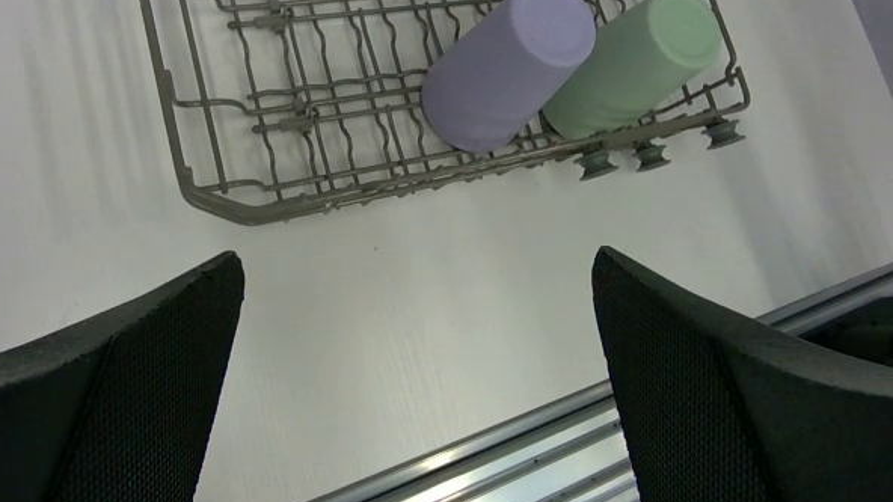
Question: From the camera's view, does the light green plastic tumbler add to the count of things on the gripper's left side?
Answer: No.

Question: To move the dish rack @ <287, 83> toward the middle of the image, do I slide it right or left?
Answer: Right.

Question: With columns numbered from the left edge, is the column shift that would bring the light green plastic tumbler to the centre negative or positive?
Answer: Negative.

